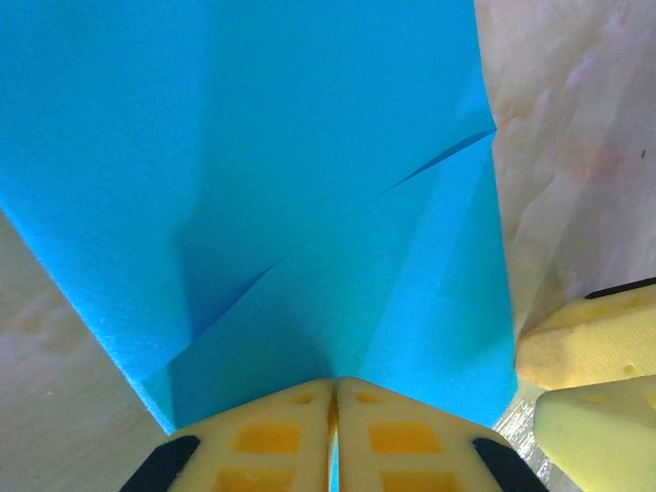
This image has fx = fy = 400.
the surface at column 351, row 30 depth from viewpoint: 7.5 cm.
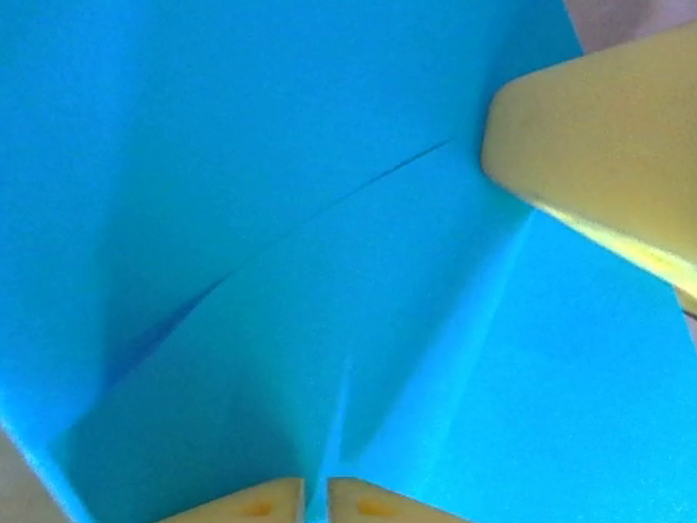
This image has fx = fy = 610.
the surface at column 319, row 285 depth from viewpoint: 8.7 cm.
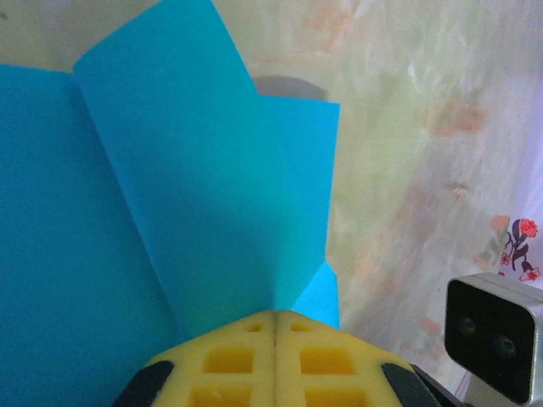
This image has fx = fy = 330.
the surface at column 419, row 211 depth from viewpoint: 18.7 cm.
